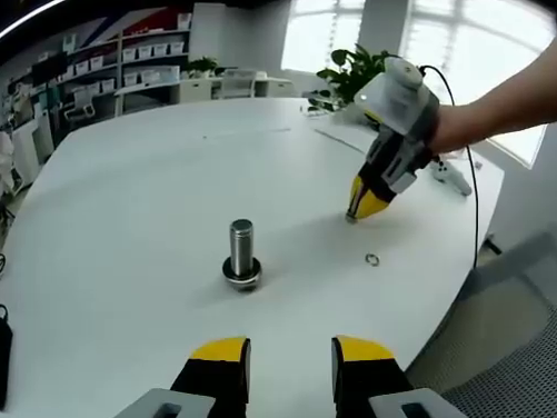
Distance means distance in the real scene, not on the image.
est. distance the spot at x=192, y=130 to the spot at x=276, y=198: 0.40 meters
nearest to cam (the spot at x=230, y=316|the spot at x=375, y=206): The spot at x=230, y=316
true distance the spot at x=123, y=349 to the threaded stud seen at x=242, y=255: 0.14 meters
